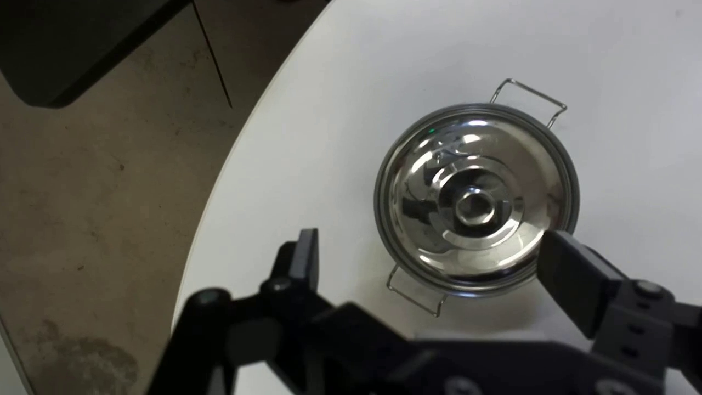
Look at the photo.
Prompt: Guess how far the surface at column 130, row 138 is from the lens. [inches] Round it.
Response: The depth is 48 inches.

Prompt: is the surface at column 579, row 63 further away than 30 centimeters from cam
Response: No.

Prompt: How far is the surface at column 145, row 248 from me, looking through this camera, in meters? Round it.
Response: Looks like 1.23 meters.

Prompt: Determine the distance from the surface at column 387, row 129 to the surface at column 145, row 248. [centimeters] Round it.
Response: It comes to 120 centimeters.

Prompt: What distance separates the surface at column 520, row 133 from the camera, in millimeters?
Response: I'd estimate 188 millimeters.

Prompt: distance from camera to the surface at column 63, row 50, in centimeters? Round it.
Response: Maybe 27 centimeters.

